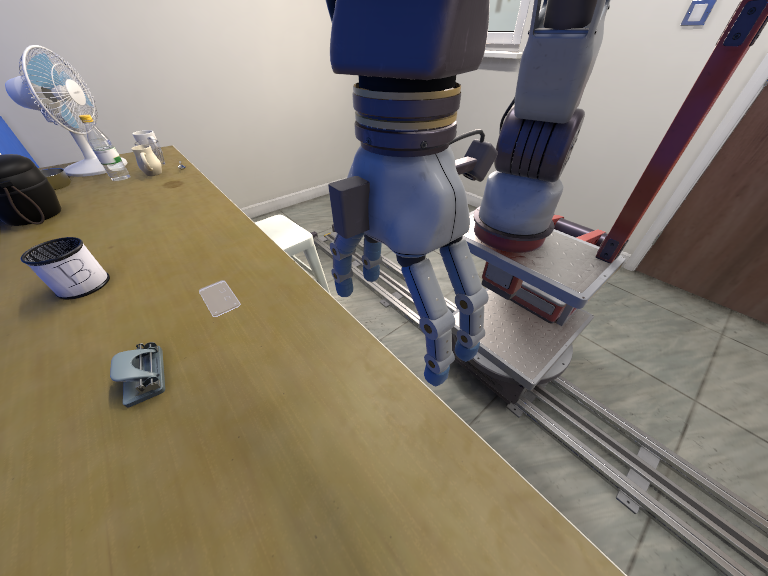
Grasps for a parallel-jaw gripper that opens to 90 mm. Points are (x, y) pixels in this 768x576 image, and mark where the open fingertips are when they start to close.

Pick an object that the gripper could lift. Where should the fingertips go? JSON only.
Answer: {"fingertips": [[107, 395], [167, 364]]}

